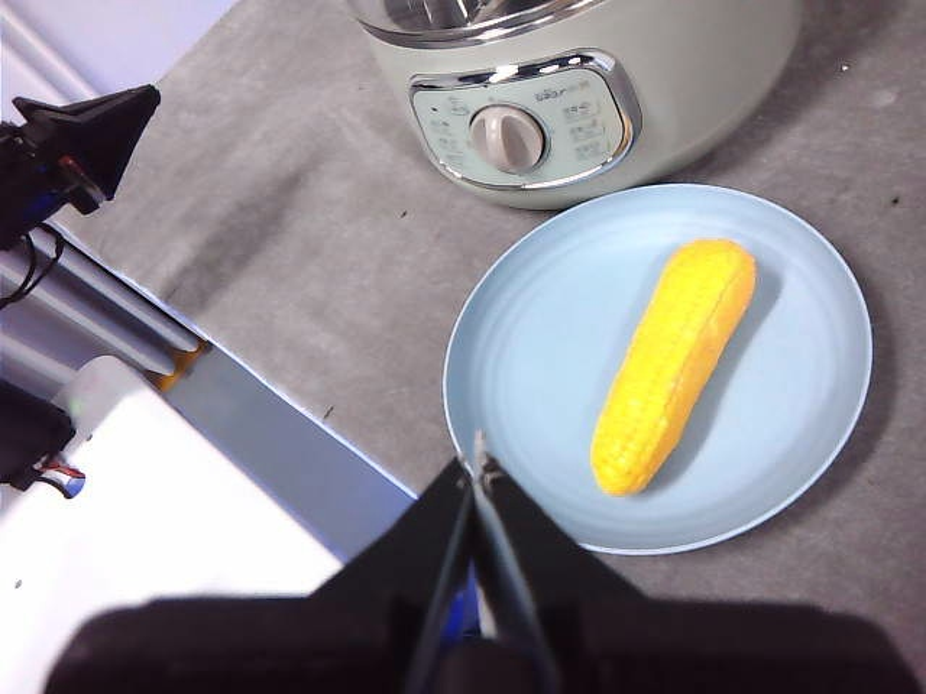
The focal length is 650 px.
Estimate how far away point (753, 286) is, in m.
0.309
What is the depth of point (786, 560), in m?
0.264
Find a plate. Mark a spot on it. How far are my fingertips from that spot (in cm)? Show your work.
Where the fingertips would meet: pixel (474, 470), depth ≈ 13.4 cm
Plate: pixel (547, 321), depth ≈ 36.4 cm
Ahead = object depth − fingertip depth = 36.4 − 13.4 = 23.0 cm
Right of the fingertips ≈ 4.1 cm
Down from the fingertips ≈ -3.9 cm
Total distance = √(ahead² + right² + down²) = √(23.0² + 4.1² + (-3.9)²) = 23.7 cm
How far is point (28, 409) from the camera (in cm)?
46.0
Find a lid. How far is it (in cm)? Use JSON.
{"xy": [402, 28], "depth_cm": 34.0}
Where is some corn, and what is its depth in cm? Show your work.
Pixel: (702, 295)
Opposite edges: (603, 490), (728, 241)
Size in the image = √((728 − 603)² + (490 − 241)²) = 279 px
True size ≈ 13.0 cm
Depth = focal length × true size ÷ size in the image = 650 × 13.0 ÷ 279 = 30.3 cm
